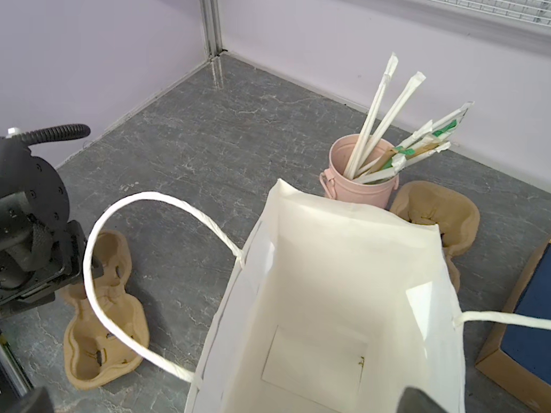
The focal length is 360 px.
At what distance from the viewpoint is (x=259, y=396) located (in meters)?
0.434

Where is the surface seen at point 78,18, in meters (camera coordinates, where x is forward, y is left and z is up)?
(0.637, 0.379, 0.337)

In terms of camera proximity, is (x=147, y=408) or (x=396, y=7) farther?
(x=396, y=7)

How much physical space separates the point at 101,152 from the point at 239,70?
1.223 ft

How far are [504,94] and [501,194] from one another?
0.147 m

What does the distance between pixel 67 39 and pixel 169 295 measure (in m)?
0.505

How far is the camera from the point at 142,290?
0.513m

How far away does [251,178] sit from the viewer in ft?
2.122

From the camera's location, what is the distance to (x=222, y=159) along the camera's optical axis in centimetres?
67.7

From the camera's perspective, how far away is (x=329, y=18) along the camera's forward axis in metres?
0.722

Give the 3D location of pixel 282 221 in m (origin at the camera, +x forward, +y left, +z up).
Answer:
(0.303, -0.003, -0.011)

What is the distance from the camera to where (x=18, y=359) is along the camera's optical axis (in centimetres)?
44.9

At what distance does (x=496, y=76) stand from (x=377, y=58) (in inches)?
7.54

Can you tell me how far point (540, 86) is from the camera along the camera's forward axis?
59.1cm

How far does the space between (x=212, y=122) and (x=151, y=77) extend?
0.231m

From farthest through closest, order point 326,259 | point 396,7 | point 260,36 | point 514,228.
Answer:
point 260,36, point 396,7, point 514,228, point 326,259

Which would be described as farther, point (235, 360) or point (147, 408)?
point (147, 408)

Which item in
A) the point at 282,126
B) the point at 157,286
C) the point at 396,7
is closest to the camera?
the point at 157,286

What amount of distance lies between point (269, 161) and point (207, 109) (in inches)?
8.27

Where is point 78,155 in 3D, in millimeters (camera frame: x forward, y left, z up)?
(692, 409, 100)

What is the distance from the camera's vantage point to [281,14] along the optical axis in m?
0.782

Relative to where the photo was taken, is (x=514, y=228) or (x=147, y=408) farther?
(x=514, y=228)

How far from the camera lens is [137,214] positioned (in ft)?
1.959
